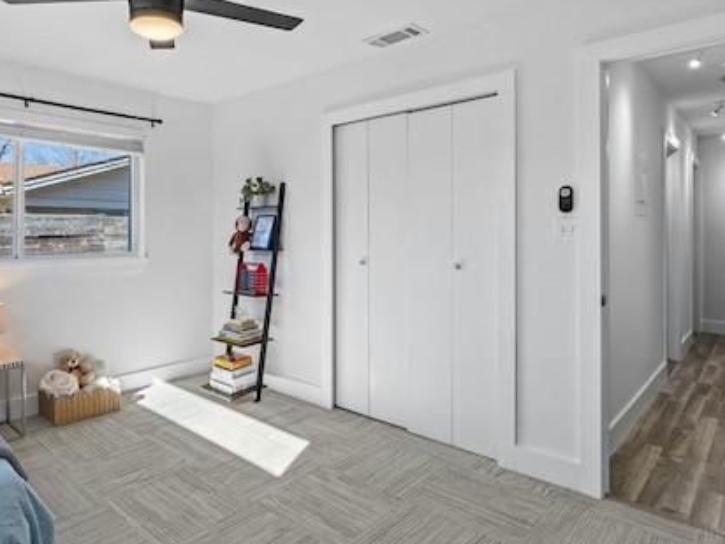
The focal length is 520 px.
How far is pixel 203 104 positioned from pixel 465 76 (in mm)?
2459

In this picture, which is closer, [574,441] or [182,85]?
[574,441]

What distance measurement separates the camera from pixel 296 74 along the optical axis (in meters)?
3.79

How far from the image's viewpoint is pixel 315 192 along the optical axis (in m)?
3.88

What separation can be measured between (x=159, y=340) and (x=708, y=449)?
152 inches

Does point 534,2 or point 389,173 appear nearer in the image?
point 534,2

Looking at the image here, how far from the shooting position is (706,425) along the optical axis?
12.7 feet

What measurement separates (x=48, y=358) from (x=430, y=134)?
3085 millimetres

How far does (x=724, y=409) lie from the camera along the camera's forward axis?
13.8 ft

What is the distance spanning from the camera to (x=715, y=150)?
6791 millimetres

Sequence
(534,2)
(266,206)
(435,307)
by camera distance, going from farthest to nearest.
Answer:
(266,206) > (435,307) > (534,2)

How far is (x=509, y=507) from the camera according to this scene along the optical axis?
2.65 metres

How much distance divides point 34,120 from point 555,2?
3.36 metres

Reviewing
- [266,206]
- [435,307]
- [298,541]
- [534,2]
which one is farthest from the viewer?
[266,206]

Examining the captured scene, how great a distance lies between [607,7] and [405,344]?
2.17 meters

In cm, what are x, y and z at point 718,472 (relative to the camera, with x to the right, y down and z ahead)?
(189, 107, 316)

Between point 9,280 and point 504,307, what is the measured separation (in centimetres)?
320

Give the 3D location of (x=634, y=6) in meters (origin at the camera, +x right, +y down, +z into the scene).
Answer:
(1.26, -1.25, 2.55)

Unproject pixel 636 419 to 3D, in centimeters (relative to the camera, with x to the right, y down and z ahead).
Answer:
(183, 99, 389)

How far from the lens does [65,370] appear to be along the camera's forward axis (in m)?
3.49

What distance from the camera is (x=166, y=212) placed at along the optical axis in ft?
13.8

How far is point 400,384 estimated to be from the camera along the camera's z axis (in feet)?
11.7

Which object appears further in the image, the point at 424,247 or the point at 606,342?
the point at 424,247
